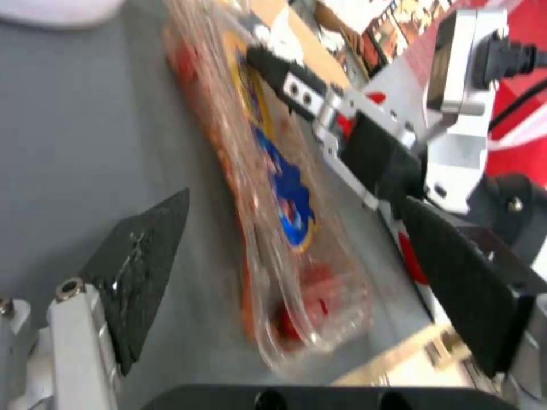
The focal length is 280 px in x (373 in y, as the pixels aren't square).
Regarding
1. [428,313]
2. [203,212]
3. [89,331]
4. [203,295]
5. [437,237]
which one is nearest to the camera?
[89,331]

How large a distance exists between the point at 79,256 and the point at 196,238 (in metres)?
0.056

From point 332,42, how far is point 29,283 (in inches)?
80.67

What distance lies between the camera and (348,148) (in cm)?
18.3

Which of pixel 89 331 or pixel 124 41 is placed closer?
pixel 89 331

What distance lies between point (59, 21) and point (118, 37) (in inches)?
2.03

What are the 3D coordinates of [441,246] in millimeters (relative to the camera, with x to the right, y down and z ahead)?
(60, 11, 98)

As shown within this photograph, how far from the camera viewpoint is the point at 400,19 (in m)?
1.432

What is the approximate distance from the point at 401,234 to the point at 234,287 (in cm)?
31.1

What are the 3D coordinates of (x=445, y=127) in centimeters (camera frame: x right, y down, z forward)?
(10.3, -3.6, 16.5)

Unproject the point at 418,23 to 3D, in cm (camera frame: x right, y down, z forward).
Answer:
(76.5, -72.9, 145.3)

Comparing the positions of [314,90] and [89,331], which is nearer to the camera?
[89,331]

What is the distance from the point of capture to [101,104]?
14.2cm

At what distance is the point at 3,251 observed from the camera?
3.49 inches

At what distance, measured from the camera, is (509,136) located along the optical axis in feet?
0.934

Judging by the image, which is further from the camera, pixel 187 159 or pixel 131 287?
pixel 187 159

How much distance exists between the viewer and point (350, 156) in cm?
18.3

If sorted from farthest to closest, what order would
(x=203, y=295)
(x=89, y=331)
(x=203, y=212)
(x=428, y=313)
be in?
(x=428, y=313)
(x=203, y=212)
(x=203, y=295)
(x=89, y=331)

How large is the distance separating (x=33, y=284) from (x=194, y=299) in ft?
0.199

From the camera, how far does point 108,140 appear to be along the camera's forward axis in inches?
5.33

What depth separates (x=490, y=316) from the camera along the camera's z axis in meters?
0.078

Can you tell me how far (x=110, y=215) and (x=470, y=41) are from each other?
0.635 ft

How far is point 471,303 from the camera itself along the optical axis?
85mm
